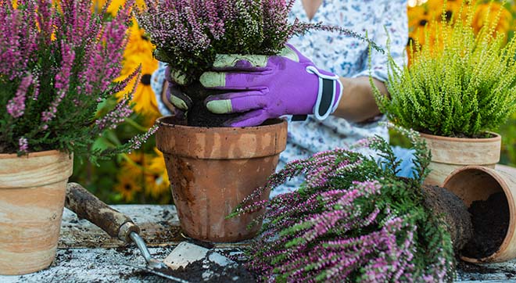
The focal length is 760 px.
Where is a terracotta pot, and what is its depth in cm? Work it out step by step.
Pixel: (217, 173)
Edge pixels: (186, 234), (244, 127)
Size in pixels = sqrt((244 - 186)**2 + (234 - 127)**2) = 122 px
Physical size ~ 13.5 cm
Distance from the camera = focal length * physical size / size in pixels = 760 * 13.5 / 122 = 84.1 cm
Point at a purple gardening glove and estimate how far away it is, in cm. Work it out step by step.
Pixel: (270, 87)
Edge pixels: (173, 94), (342, 87)
Size in pixels = sqrt((342 - 173)**2 + (94 - 87)**2) = 169 px
Physical size ~ 19.4 cm
Distance from the camera = focal length * physical size / size in pixels = 760 * 19.4 / 169 = 87.2 cm
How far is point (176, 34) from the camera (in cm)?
80.3
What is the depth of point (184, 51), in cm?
82.6
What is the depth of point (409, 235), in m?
0.68
